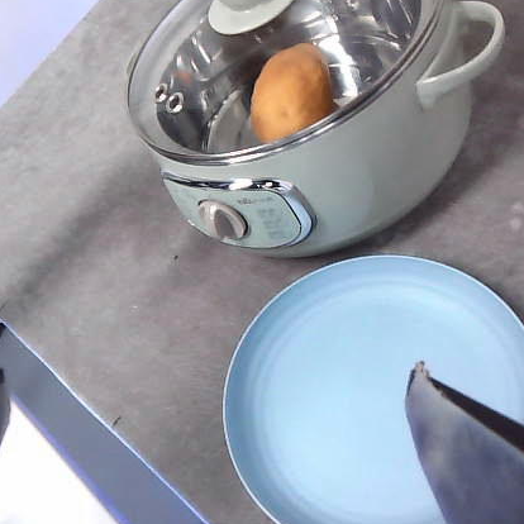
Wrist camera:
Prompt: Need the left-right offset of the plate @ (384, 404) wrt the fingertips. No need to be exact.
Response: 11 cm to the right

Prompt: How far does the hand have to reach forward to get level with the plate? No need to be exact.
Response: around 20 cm

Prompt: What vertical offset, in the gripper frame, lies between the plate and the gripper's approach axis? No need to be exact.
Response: 14 cm down

